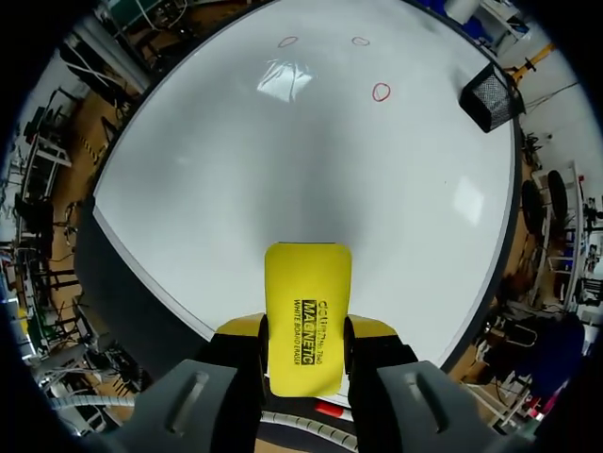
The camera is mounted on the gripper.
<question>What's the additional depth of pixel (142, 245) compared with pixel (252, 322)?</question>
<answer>8.4 centimetres</answer>
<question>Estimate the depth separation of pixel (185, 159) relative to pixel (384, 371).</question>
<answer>12.7 centimetres</answer>
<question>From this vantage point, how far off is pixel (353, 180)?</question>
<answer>18.6 centimetres</answer>
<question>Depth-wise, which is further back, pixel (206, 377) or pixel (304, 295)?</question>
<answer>pixel (304, 295)</answer>
